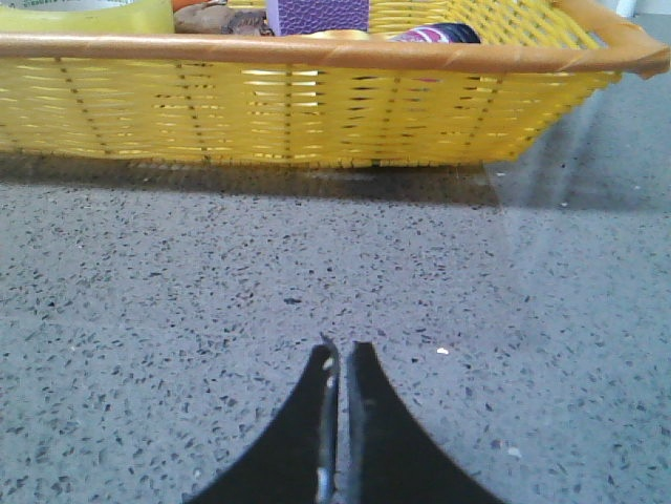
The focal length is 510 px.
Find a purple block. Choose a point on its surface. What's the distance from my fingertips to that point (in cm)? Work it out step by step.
Where the fingertips would meet: at (342, 380), depth: about 11.7 cm
Purple block: at (289, 16), depth: about 32.4 cm
Ahead = object depth - fingertip depth = 32.4 - 11.7 = 20.7 cm
Right of the fingertips: about -3.2 cm
Down from the fingertips: about -17.2 cm
Total distance = sqrt(ahead^2 + right^2 + down^2) = sqrt(20.7^2 + (-3.2)^2 + (-17.2)^2) = 27.1 cm
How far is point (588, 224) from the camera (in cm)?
24.0
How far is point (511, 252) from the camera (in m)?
0.221
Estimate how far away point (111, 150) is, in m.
0.245
